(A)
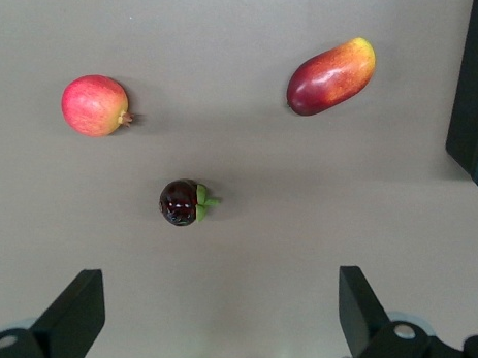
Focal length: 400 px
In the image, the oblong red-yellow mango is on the right.
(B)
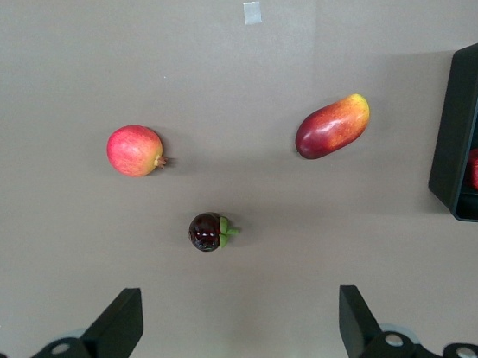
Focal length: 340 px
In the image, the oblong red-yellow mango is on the right.
